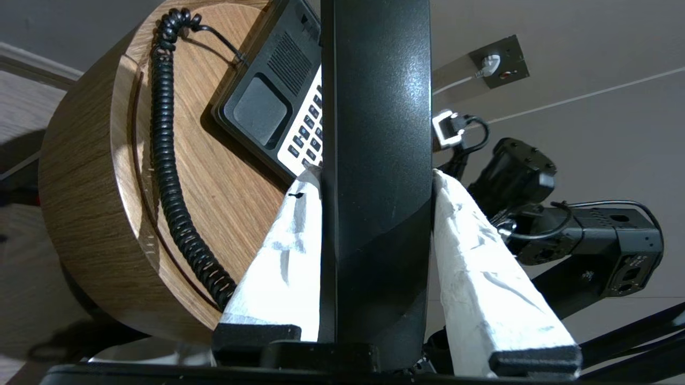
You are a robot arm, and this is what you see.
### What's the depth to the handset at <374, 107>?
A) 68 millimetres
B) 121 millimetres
B) 121 millimetres

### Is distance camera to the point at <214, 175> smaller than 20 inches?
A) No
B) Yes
B) Yes

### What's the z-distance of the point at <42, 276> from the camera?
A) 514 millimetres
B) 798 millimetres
B) 798 millimetres

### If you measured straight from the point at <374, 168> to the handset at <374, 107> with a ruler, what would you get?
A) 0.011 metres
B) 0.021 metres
B) 0.021 metres

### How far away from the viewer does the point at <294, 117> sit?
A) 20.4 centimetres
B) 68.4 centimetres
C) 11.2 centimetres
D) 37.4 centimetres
D) 37.4 centimetres

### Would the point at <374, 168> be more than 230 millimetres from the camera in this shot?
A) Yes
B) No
B) No

